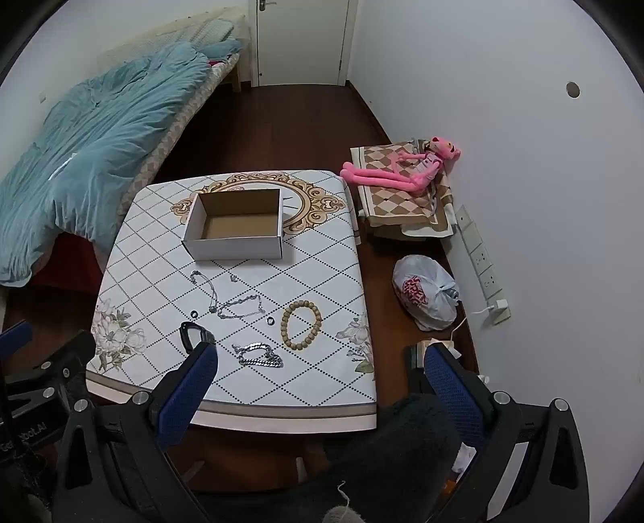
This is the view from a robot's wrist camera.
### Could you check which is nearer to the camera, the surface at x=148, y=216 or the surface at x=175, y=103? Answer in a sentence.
I'd say the surface at x=148, y=216.

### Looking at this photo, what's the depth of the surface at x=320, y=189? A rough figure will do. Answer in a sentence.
It's about 0.56 m away.

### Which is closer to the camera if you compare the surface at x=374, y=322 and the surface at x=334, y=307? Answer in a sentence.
That would be the surface at x=334, y=307.

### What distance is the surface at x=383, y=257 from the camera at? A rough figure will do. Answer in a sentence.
It's roughly 1.02 m from the lens.

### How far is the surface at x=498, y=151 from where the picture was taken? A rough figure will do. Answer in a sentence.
It's 0.55 m away.

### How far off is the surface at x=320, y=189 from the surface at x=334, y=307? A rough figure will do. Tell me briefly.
Around 0.29 m, point to point.

